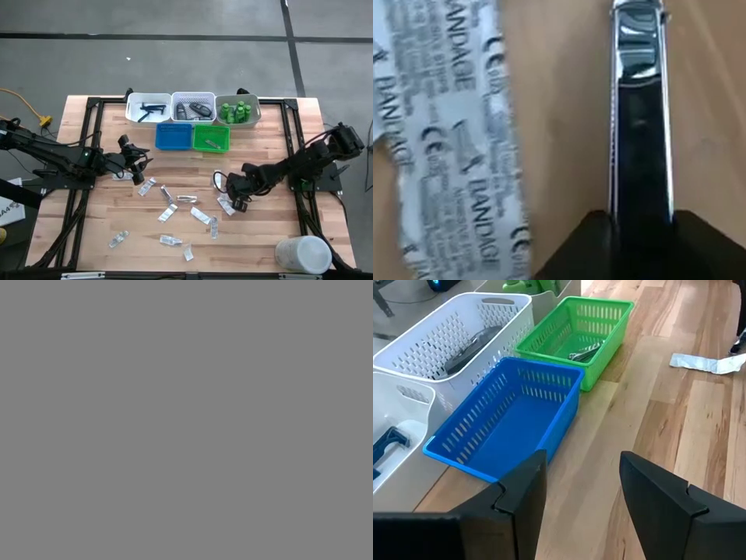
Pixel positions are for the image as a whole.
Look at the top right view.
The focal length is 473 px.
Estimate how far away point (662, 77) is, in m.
0.103
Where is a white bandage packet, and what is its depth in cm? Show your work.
Location: (440, 163)
Edge pixels: (396, 164), (517, 148)
Span in the image = √((517 - 396)² + (164 - 148)²) = 122 px
True span ≈ 2.7 cm
Depth = focal length · true span / span in the image = 473 · 2.7 / 122 = 10.5 cm
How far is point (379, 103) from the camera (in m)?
0.104
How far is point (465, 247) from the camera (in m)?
0.109
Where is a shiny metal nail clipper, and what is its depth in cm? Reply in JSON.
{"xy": [638, 105], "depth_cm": 10.2}
